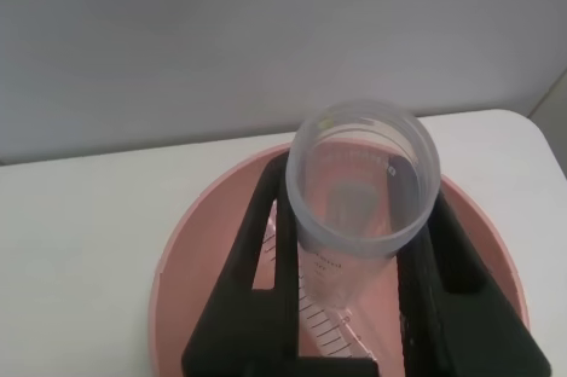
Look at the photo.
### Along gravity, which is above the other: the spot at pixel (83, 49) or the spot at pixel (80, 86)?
The spot at pixel (83, 49).

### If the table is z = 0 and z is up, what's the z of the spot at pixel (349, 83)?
~1.7 inches.

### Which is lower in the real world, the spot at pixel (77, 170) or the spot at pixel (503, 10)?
The spot at pixel (77, 170).

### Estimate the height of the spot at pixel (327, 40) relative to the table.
~3.1 inches.

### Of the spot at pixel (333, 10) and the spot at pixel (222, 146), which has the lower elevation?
The spot at pixel (222, 146).

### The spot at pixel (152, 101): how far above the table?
~1.8 inches.

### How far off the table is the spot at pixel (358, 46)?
~2.8 inches.

